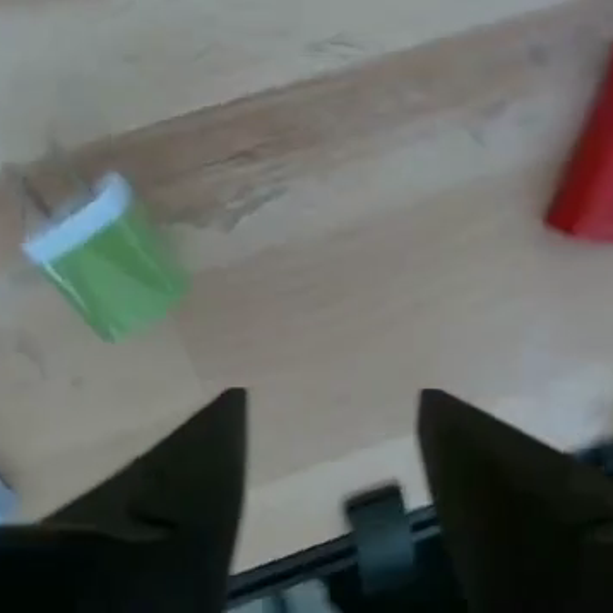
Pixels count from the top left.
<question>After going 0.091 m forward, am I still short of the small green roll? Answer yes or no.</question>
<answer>no</answer>
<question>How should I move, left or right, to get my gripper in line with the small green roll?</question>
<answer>left</answer>
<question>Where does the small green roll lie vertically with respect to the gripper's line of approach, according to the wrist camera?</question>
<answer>up 0.022 m</answer>
